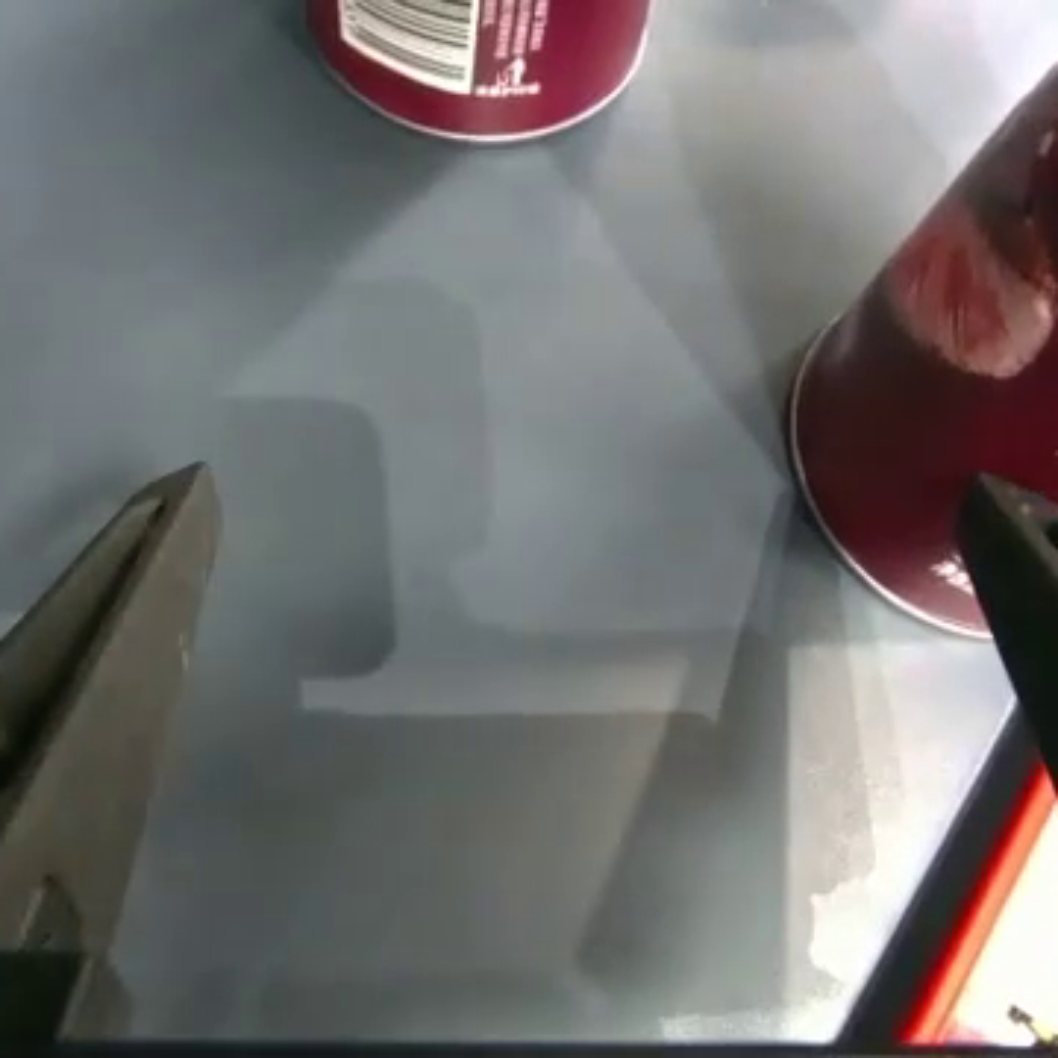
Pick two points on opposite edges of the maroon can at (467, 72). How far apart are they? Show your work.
True span ≈ 5.6 cm
Endpoints: (333, 72), (633, 72)
Apparent span = 633 − 333 = 300 px
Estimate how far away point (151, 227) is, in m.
0.169
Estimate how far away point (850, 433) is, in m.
0.147
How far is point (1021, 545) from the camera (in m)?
0.108
